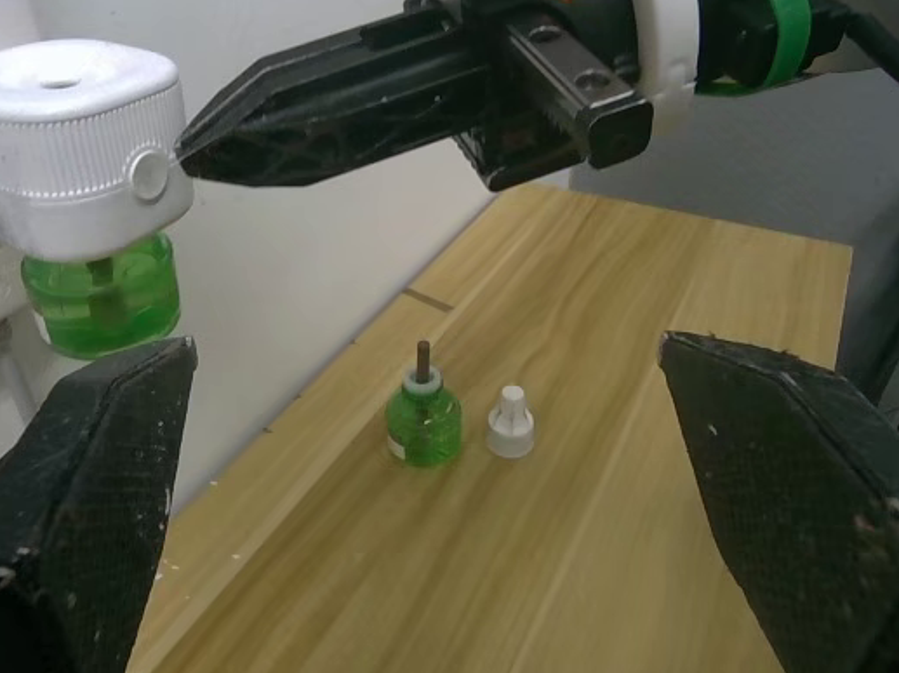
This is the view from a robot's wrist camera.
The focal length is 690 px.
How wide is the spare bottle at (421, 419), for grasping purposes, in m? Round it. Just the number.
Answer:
0.04
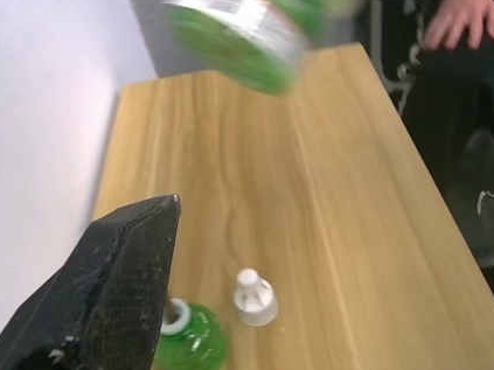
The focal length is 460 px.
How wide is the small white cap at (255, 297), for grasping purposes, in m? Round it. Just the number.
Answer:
0.03
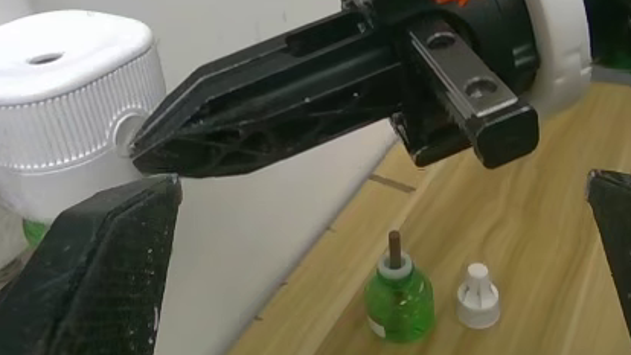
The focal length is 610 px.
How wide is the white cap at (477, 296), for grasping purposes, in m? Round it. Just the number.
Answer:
0.03
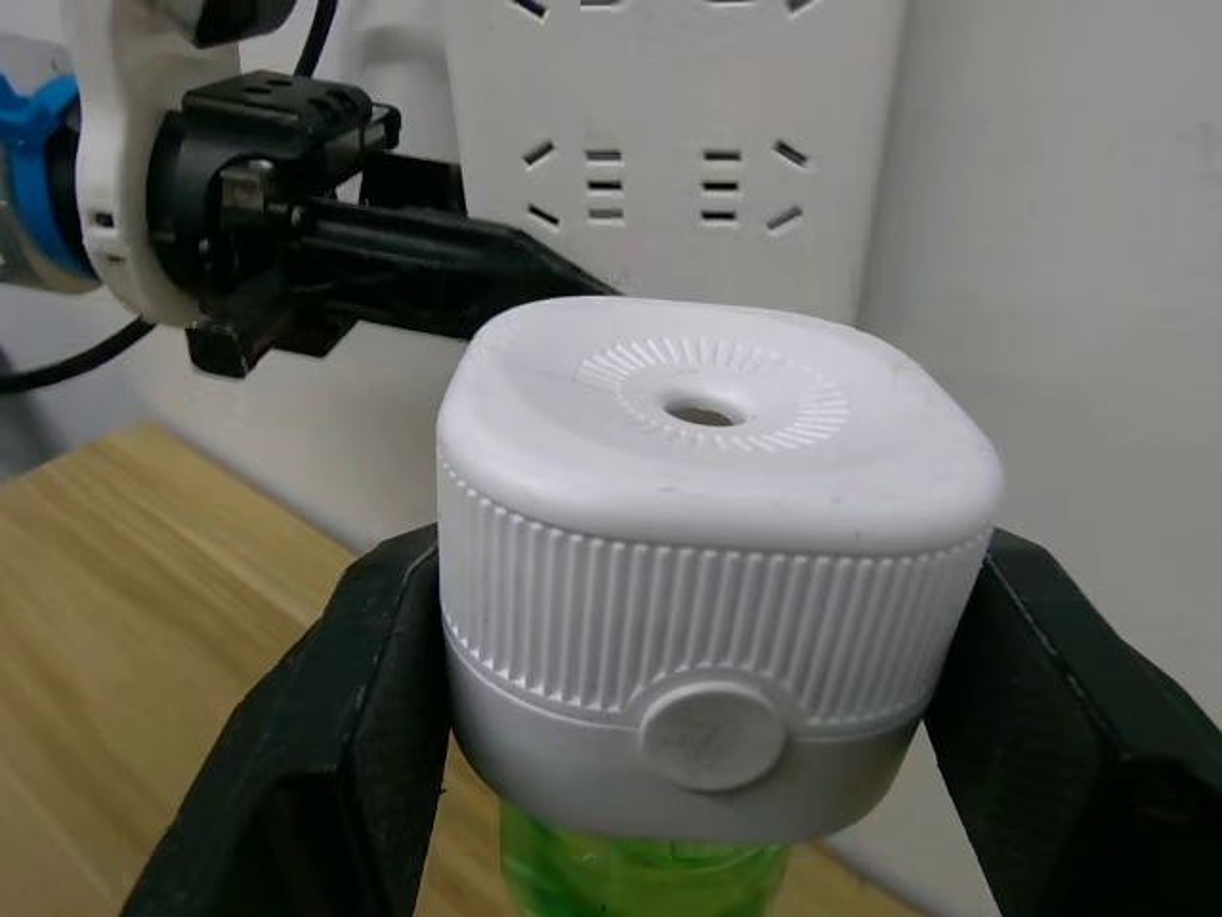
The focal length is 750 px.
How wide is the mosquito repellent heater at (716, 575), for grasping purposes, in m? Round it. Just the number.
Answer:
0.05
